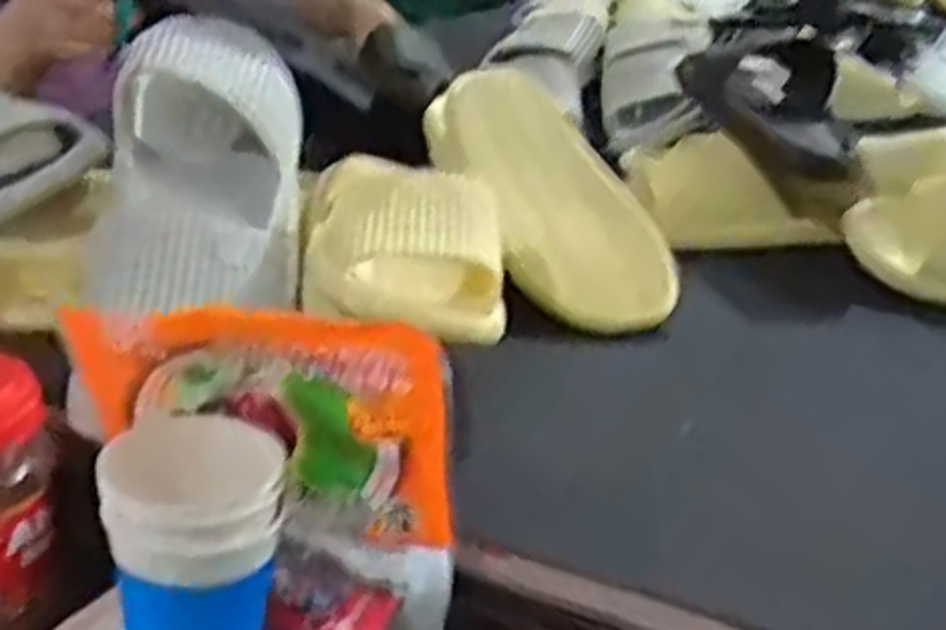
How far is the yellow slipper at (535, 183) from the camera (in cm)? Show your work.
Opposite edges: (451, 82), (656, 326)
True size across the line of sight ≈ 21.9 cm
Size in pixels = √((656 - 451)² + (326 - 82)²) = 319 px
Focal length ≈ 1180 px
Depth = focal length × true size / size in pixels = 1180 × 21.9 / 319 = 81.0 cm
